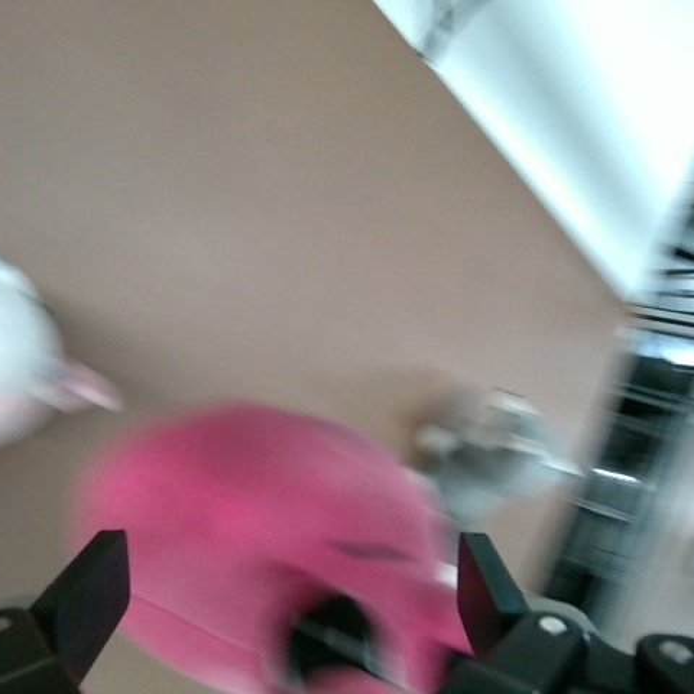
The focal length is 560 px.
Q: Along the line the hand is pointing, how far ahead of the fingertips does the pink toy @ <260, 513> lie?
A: 6.2 centimetres ahead.
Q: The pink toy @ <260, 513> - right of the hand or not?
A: Nope
